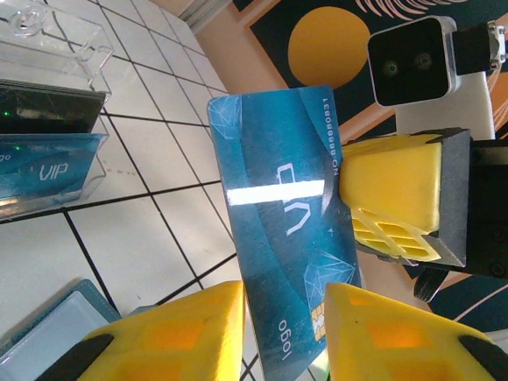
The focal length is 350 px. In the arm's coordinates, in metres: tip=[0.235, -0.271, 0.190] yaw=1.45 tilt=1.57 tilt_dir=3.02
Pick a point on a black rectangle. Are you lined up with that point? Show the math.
Black rectangle: pixel (44, 109)
Where the gripper would land if lowered straight down: (270, 306)
Offset right in the picture ≈ -0.101 m
Offset up in the picture ≈ 0.144 m
Picture right, in the arm's axes = (cos(yaw), sin(yaw)) = (cos(1.45), sin(1.45)) = (0.121, 0.993)
Picture up, in the arm's axes = (-sin(yaw), cos(yaw)) = (-0.993, 0.121)
Move = offset right * picture right + offset up * picture up = -0.101 * (0.121, 0.993) + 0.144 * (-0.993, 0.121) = (-0.155, -0.083) m
New position = tip + move = (0.235, -0.271) + (-0.155, -0.083) = (0.080, -0.354) m
Distance to move = sqrt((-0.155)^2 + (-0.083)^2) = 0.176 m
Lined up (within 0.02 m)? 0.176 >= 0.02, so no
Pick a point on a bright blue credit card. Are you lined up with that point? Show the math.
Bright blue credit card: pixel (280, 222)
Where the gripper would land if lowered straight down: (270, 306)
Offset right in the picture ≈ -0.012 m, after correcting for the viewing angle (in raw pixels, the point is right of the landing spot)
Offset up in the picture ≈ 0.016 m
Picture right, in the arm's axes = (cos(yaw), sin(yaw)) = (cos(1.45), sin(1.45)) = (0.121, 0.993)
Picture up, in the arm's axes = (-sin(yaw), cos(yaw)) = (-0.993, 0.121)
Move = offset right * picture right + offset up * picture up = -0.012 * (0.121, 0.993) + 0.016 * (-0.993, 0.121) = (-0.017, -0.010) m
New position = tip + move = (0.235, -0.271) + (-0.017, -0.010) = (0.218, -0.281) m
Distance to move = sqrt((-0.017)^2 + (-0.010)^2) = 0.01972 m
Lined up (within 0.02 m)? 0.01972 < 0.02, so yes
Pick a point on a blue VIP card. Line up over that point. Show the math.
Blue VIP card: pixel (44, 171)
Where the gripper would land if lowered straight down: (270, 306)
Offset right in the picture ≈ -0.074 m
Offset up in the picture ≈ 0.139 m
Picture right, in the arm's axes = (cos(yaw), sin(yaw)) = (cos(1.45), sin(1.45)) = (0.121, 0.993)
Picture up, in the arm's axes = (-sin(yaw), cos(yaw)) = (-0.993, 0.121)
Move = offset right * picture right + offset up * picture up = -0.074 * (0.121, 0.993) + 0.139 * (-0.993, 0.121) = (-0.147, -0.057) m
New position = tip + move = (0.235, -0.271) + (-0.147, -0.057) = (0.088, -0.328) m
Distance to move = sqrt((-0.147)^2 + (-0.057)^2) = 0.158 m
Lined up before the move (within 0.02 m)? 0.158 >= 0.02, so no
